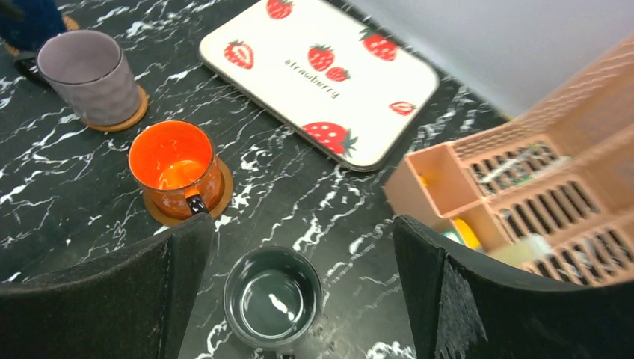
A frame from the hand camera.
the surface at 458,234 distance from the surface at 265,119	30.8 centimetres.
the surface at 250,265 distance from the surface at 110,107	27.6 centimetres.
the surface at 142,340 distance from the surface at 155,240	3.0 centimetres.
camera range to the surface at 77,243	37.4 centimetres.
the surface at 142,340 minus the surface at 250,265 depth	-23.6 centimetres.
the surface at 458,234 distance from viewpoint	37.5 centimetres.
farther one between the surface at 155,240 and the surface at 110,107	The surface at 110,107.
